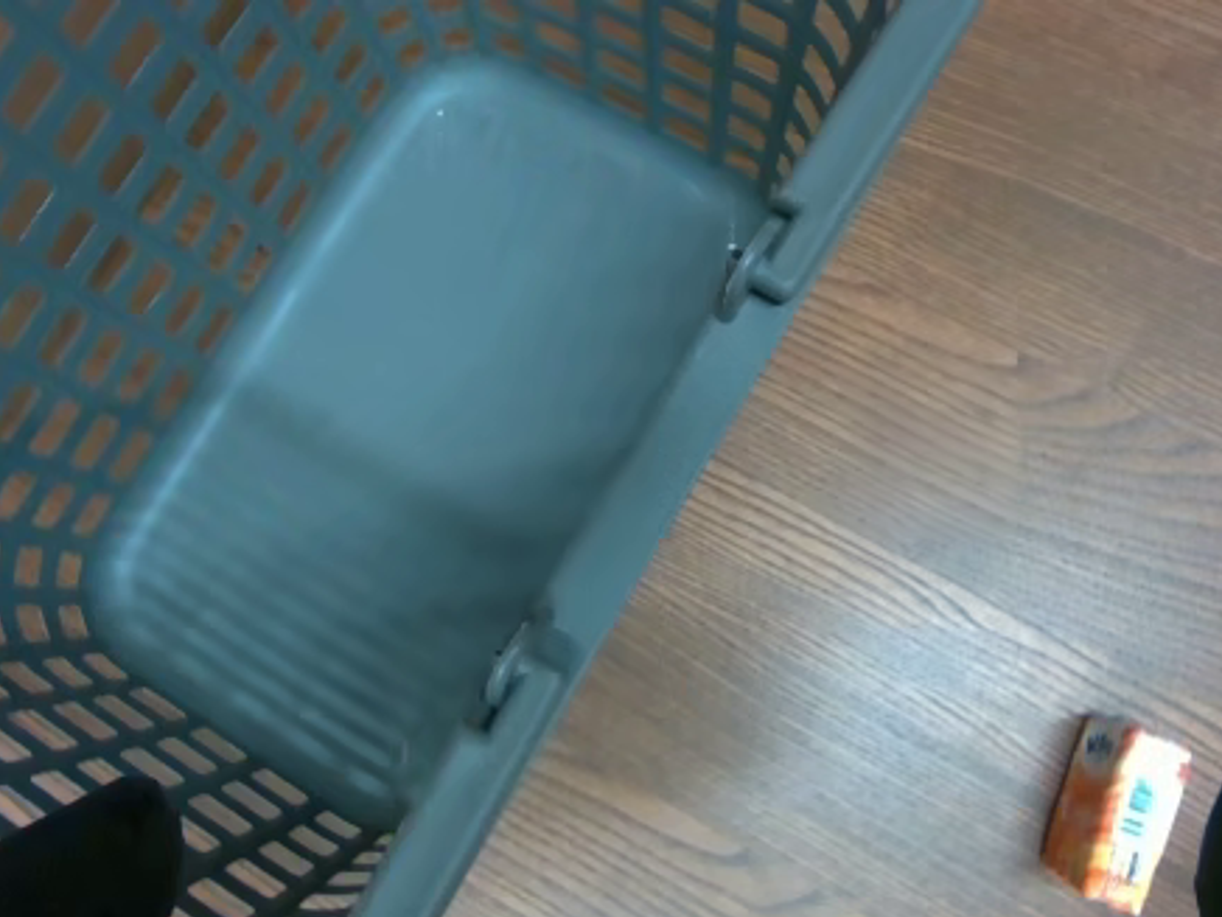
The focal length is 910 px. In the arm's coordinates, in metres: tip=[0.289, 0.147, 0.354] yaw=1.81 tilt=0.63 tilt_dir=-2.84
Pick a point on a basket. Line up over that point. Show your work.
Basket: at (281, 295)
Going straight down, the gripper lands at: (696, 702)
Error right in the picture ≈ -0.215 m
Error up in the picture ≈ 0.205 m
Picture right, in the arm's axes = (cos(yaw), sin(yaw)) = (cos(1.81), sin(1.81)) = (-0.237, 0.972)
Picture up, in the arm's axes = (-sin(yaw), cos(yaw)) = (-0.972, -0.237)
Move = error right × picture right + error up × picture up = -0.215 × (-0.237, 0.972) + 0.205 × (-0.972, -0.237) = (-0.148, -0.258) m
Goal = tip + move = (0.289, 0.147) + (-0.148, -0.258) = (0.141, -0.111) m
Length of the move = √((-0.148)² + (-0.258)²) = 0.297 m
Lined up before moving (within 0.02 m)? 0.297 ≥ 0.02, so no
